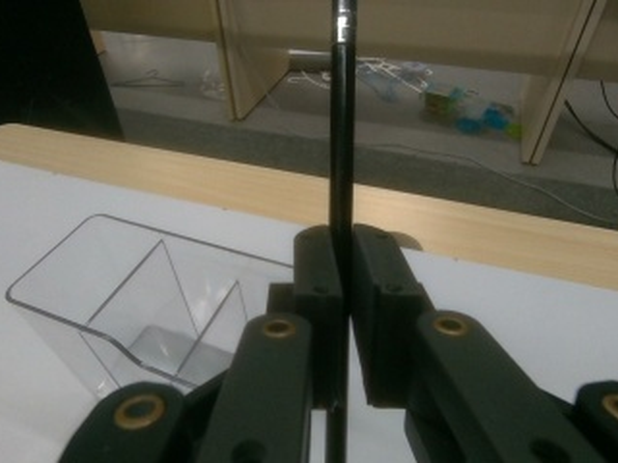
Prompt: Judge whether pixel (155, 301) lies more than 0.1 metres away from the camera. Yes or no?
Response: Yes

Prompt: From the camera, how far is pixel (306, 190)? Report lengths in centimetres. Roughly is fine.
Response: Roughly 42 centimetres

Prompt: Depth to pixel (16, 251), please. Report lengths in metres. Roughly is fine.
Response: Roughly 0.34 metres

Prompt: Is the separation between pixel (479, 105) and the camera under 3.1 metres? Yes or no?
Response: Yes

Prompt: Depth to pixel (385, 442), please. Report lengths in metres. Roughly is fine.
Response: Roughly 0.23 metres

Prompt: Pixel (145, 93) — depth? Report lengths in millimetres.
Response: Roughly 2099 millimetres

